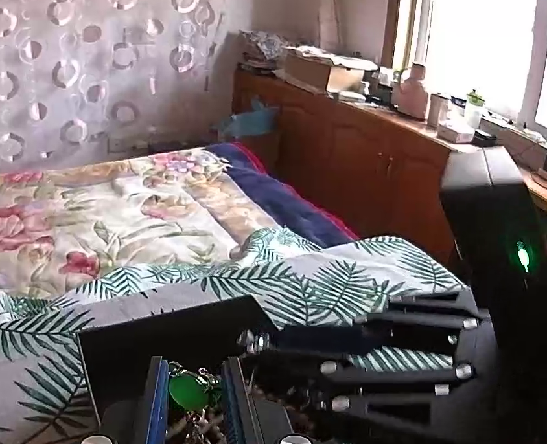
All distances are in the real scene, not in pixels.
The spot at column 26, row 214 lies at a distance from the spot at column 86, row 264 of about 34.4 cm.
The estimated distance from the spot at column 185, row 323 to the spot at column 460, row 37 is 200.4 cm.
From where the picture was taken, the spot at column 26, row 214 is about 96.6 cm away.
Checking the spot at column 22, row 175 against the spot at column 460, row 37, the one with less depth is the spot at column 22, row 175.
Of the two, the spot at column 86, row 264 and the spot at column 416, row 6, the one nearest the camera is the spot at column 86, row 264.
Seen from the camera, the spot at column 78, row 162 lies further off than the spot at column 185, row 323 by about 164.6 cm.
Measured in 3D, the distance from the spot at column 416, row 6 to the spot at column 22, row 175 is 197.9 cm.
